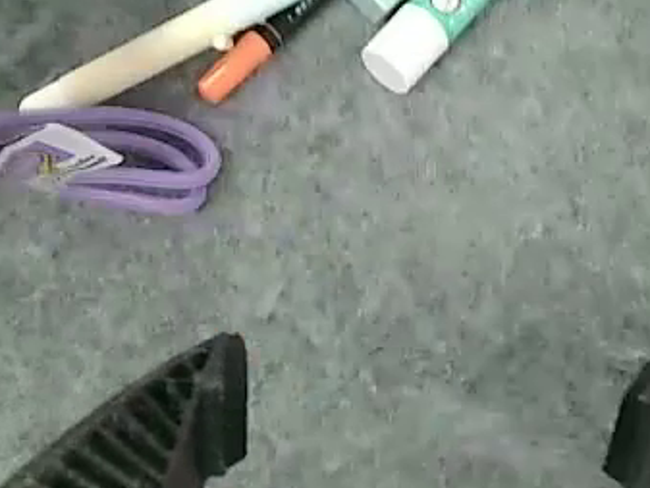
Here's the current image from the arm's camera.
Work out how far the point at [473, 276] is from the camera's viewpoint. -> about 28.9 cm
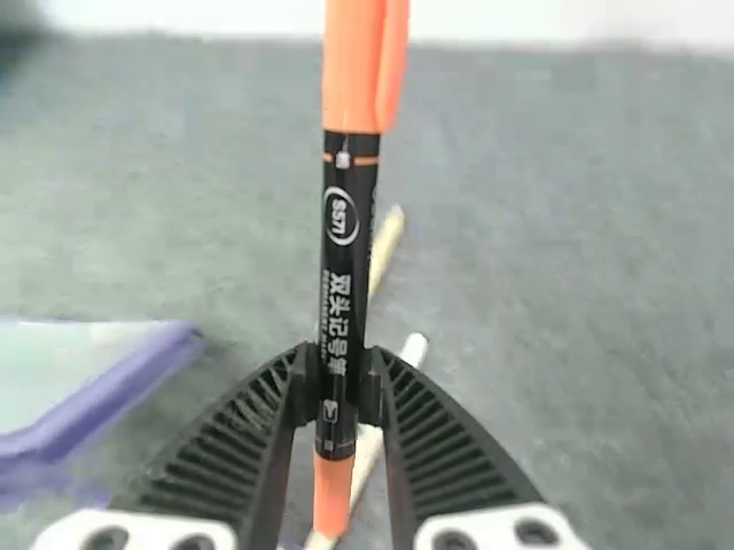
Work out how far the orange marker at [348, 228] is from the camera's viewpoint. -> about 11.1 cm
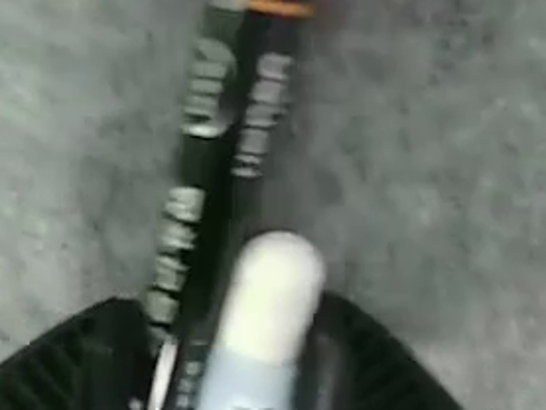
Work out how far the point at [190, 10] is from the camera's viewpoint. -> about 10.9 cm
